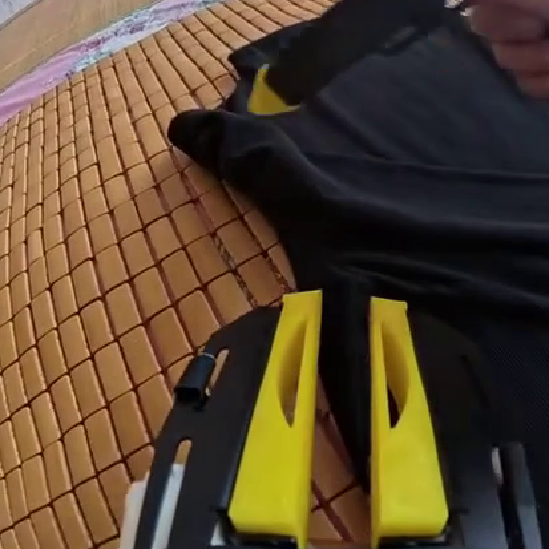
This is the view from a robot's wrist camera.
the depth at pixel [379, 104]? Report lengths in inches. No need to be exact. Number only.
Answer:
15
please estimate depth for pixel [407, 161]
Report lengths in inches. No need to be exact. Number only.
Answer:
13
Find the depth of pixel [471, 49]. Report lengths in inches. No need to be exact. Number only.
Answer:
16
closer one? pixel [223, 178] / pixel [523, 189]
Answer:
pixel [523, 189]
